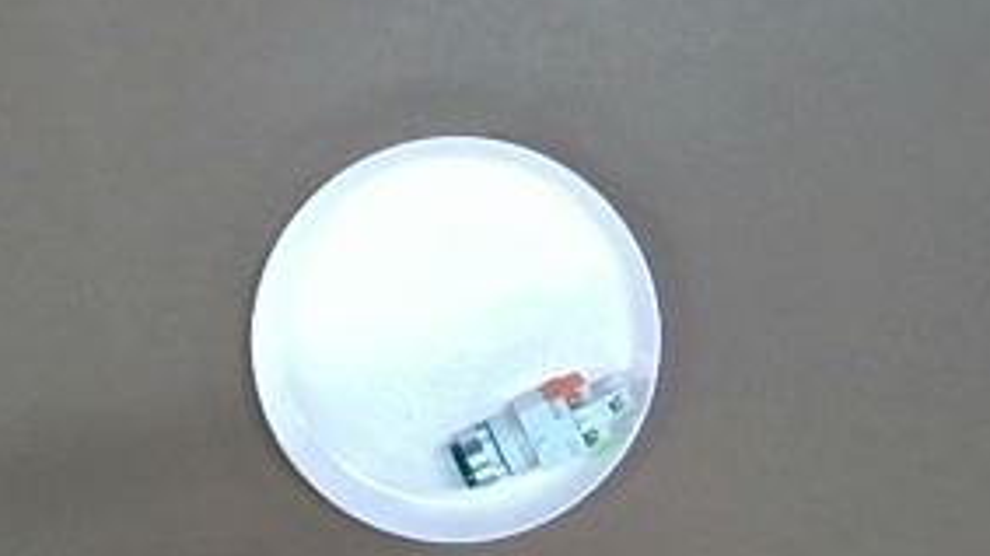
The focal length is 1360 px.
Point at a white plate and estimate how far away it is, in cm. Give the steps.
Location: (456, 274)
Edge pixels: (253, 339), (659, 339)
Size in the image = 659 - 253 = 406 px
Real size ~ 18.5 cm
Depth = focal length * real size / size in the image = 1360 * 18.5 / 406 = 62.0 cm
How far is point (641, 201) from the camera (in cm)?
62.0
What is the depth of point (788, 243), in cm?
62.2
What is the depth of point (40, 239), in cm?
62.5
